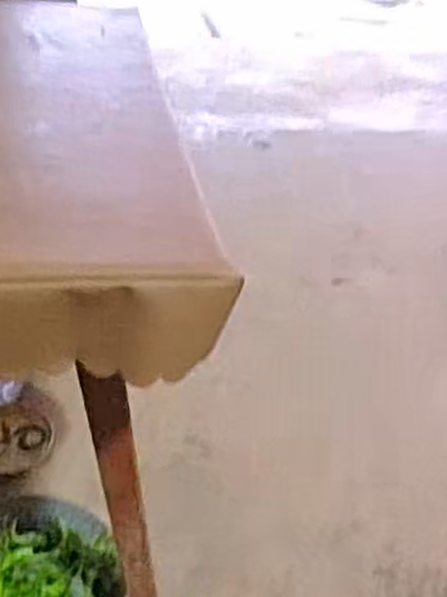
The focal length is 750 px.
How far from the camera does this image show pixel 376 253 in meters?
1.667

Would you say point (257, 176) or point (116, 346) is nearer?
point (116, 346)

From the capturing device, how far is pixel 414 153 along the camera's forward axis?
207.1cm

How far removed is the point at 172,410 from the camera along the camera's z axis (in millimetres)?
1265

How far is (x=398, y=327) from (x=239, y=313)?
32.2cm

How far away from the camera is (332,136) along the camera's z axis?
213.7 centimetres

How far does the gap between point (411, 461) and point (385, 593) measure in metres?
0.260

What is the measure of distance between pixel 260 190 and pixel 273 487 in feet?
2.847

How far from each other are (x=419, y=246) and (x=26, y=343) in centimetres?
131.3

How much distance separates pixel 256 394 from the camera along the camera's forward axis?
4.262ft

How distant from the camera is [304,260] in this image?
160.7 cm

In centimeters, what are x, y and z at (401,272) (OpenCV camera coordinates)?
(37.8, -5.6, 163.5)

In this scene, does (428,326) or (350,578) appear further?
(428,326)

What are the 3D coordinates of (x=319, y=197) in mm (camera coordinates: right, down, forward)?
(231, -245, 1839)

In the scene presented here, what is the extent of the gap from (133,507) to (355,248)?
1023 mm

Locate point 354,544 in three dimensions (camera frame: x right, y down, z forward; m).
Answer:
(0.185, 0.351, 1.076)

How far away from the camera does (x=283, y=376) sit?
133.0 centimetres

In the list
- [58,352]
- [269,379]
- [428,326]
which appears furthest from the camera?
[428,326]

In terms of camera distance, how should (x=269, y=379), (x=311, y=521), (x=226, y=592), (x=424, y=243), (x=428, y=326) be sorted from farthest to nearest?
(x=424, y=243)
(x=428, y=326)
(x=269, y=379)
(x=311, y=521)
(x=226, y=592)

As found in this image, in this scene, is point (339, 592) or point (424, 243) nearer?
point (339, 592)

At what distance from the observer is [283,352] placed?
138.0cm

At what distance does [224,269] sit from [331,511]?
2.133 feet

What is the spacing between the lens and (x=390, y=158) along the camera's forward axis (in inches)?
80.68
